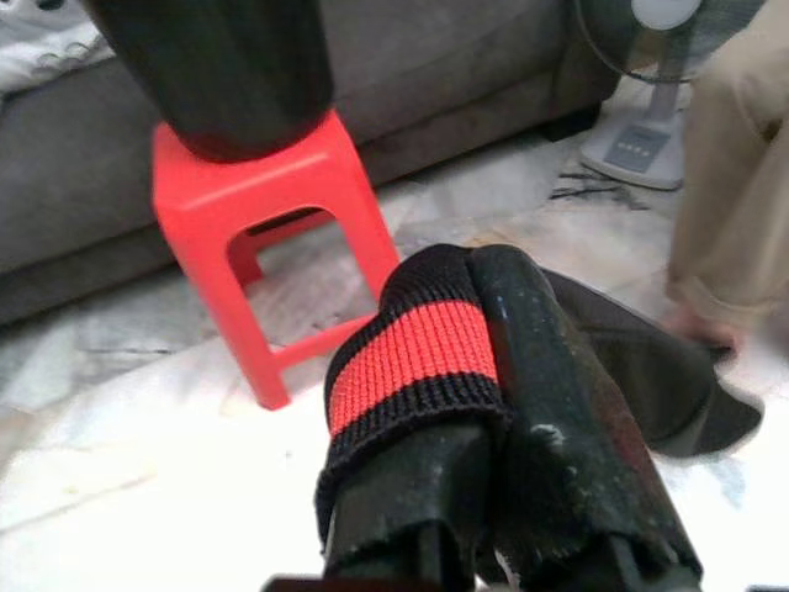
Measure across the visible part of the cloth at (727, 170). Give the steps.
Physical size ~ 35.7 cm
Edge pixels: (727, 42), (727, 323)
Size in the image = 323 - 42 = 281 px
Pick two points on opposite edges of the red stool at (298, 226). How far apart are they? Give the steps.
Physical size ~ 27.3 cm
Edge pixels: (192, 280), (372, 190)
Size in the image = sqrt((372 - 192)**2 + (280 - 190)**2) = 201 px
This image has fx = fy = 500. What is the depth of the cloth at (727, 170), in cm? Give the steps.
Depth = focal length * physical size / size in the image = 500 * 35.7 / 281 = 63.5 cm
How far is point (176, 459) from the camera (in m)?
0.88
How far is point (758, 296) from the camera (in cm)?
64.1
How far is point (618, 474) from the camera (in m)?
0.07
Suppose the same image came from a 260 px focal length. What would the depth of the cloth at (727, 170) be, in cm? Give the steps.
Depth = focal length * physical size / size in the image = 260 * 35.7 / 281 = 33.0 cm
